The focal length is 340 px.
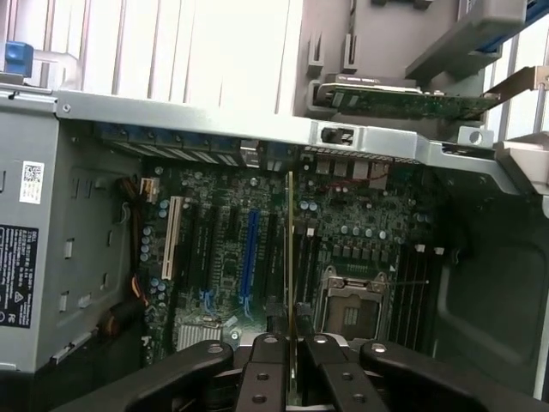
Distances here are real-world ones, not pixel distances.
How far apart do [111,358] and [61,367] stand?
0.043 m

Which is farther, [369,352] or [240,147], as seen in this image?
[240,147]

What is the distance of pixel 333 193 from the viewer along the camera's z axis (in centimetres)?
36.1

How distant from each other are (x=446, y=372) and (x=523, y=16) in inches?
10.27

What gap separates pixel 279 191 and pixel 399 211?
0.433 feet

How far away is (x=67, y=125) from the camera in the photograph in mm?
218

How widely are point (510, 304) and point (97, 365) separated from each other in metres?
0.325

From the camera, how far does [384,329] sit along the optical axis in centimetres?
36.6

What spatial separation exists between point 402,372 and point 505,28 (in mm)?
265

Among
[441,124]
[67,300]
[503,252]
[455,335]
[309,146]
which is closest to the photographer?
[309,146]

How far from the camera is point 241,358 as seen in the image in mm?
104

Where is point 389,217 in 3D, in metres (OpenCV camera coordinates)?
(0.125, 0.008, 0.365)

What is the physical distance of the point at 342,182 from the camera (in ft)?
1.174

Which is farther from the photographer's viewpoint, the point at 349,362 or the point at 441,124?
the point at 441,124

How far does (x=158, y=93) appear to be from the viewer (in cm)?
36.8

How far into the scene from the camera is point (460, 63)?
0.349m

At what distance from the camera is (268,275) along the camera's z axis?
362 millimetres

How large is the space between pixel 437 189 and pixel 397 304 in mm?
132

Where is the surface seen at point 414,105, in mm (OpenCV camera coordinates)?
(132, -98, 315)

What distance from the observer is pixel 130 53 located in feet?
1.203

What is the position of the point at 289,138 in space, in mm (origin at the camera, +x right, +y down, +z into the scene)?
(10, -44, 208)

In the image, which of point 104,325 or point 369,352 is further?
point 104,325

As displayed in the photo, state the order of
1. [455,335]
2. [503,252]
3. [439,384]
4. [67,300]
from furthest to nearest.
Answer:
[455,335], [503,252], [67,300], [439,384]
